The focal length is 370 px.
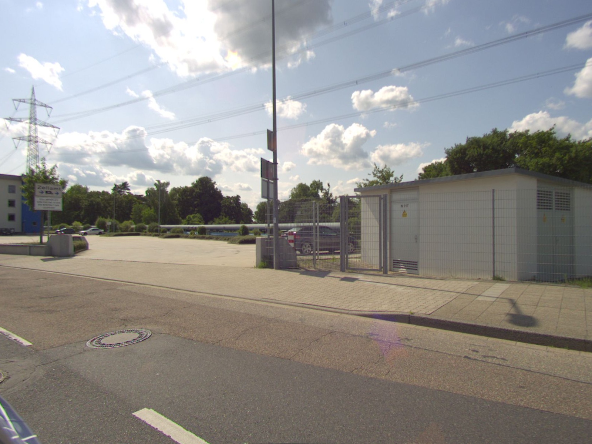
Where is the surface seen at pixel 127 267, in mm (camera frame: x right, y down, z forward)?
(-5614, 1465, 12249)

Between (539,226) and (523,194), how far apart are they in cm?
113

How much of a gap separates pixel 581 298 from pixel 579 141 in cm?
5827

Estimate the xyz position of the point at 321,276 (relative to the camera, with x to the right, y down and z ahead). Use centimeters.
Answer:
(62, 130, 904)

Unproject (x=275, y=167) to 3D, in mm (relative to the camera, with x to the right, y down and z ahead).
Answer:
(-606, -1583, 11034)

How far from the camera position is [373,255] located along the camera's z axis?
1318cm

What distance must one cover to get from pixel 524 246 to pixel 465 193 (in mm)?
1957

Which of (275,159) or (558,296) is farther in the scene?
(275,159)

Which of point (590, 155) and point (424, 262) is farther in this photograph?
point (590, 155)

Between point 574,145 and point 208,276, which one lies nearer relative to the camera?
point 208,276

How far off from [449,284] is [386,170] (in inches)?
1438

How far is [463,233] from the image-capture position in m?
10.3

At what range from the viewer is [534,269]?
31.1 feet

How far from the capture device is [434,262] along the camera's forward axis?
11085 millimetres

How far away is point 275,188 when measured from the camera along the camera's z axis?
36.2ft

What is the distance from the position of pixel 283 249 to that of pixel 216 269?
2.22m

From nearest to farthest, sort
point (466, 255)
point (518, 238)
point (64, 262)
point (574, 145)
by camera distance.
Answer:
point (518, 238) < point (466, 255) < point (64, 262) < point (574, 145)

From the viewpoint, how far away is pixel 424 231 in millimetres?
11357

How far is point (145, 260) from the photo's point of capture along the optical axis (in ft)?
45.5

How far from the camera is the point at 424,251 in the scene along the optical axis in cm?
1134

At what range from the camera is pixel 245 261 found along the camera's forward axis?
13.1 m

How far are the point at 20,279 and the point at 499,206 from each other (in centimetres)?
1240

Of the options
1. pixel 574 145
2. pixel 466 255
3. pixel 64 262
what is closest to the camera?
pixel 466 255
